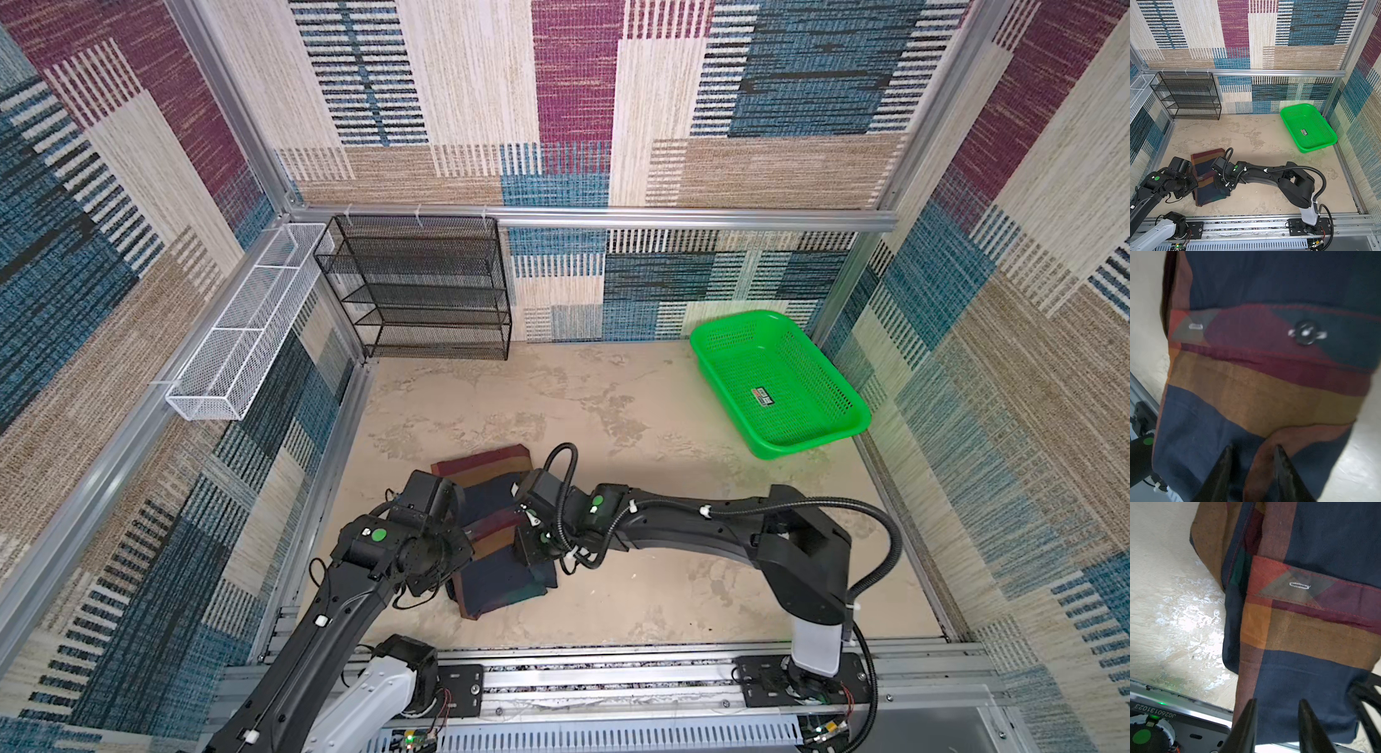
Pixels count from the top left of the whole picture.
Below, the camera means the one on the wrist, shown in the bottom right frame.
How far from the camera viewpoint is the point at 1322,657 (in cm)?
14.4

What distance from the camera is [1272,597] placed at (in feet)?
0.428

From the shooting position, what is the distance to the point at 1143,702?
8.19 inches

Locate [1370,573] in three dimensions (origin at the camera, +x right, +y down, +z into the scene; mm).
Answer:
(106, -46, 127)

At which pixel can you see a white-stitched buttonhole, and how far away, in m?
(1299,585), 0.128 m

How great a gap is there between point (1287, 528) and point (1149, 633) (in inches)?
6.75

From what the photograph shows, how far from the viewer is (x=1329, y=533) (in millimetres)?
119

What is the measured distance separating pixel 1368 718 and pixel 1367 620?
85 mm

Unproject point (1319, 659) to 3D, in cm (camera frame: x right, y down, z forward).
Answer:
(6.3, 2.9, 14.4)

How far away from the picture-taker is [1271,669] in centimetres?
14.4

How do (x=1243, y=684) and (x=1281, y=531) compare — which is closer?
(x=1281, y=531)

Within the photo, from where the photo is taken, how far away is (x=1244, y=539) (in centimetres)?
13.8

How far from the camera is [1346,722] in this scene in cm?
16.0

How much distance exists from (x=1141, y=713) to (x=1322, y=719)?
0.673 ft

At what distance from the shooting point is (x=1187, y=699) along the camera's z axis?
0.213 m

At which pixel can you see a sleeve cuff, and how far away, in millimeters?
(1325, 592), 130 millimeters

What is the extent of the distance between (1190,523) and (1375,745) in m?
0.253

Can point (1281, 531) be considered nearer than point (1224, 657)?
Yes

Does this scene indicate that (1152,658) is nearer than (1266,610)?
No
